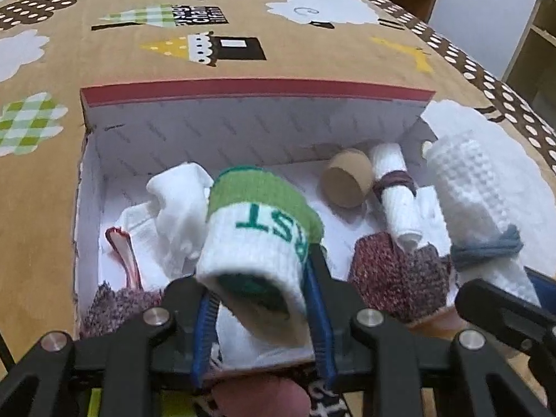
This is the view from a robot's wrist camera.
length of the green-and-white sock roll ... 5.4 centimeters
less depth (the towel at (400, 207) vs the pink ball) ... the pink ball
depth of the green-and-white sock roll ... 9.8 centimeters
Euclidean the green-and-white sock roll at (264, 227)–the towel at (400, 207) ... 16.5 centimeters
